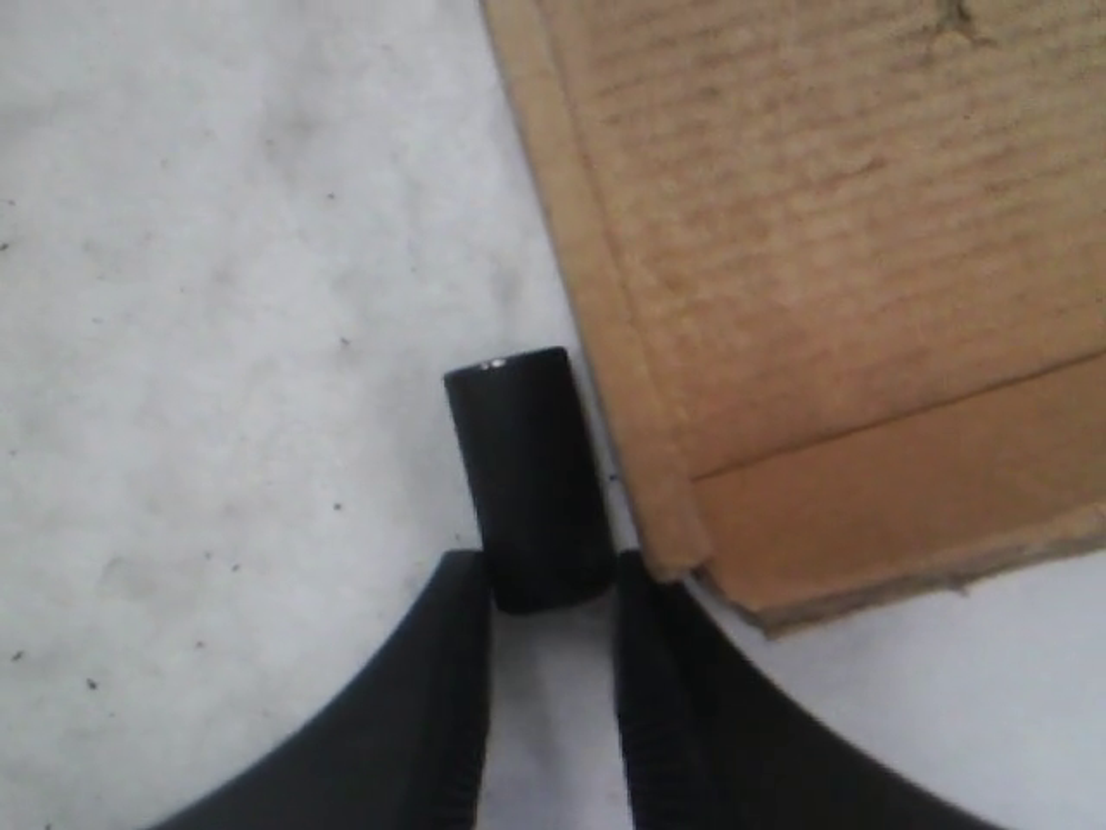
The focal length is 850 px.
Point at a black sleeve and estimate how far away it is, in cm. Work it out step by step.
Position in the image: (527, 466)
Edges: (506, 356), (561, 608)
Size in pixels = √((561 − 506)² + (608 − 356)²) = 258 px
Physical size ≈ 3.5 cm
Depth = focal length × physical size ÷ size in pixels = 850 × 3.5 ÷ 258 = 11.5 cm
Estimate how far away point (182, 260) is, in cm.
12.0
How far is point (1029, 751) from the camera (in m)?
0.13
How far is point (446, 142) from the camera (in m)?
0.12
